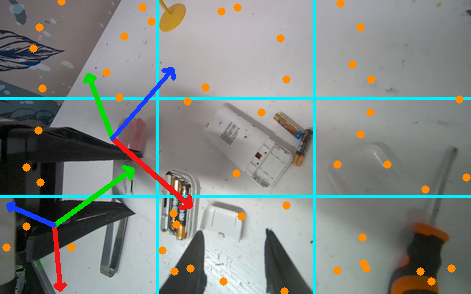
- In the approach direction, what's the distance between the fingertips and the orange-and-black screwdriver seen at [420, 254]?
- 19 millimetres
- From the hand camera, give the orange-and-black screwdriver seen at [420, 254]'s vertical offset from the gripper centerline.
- down by 48 millimetres
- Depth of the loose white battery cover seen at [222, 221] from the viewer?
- 214 millimetres
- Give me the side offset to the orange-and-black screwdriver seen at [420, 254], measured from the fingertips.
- right by 152 millimetres
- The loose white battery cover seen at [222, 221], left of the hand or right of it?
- left
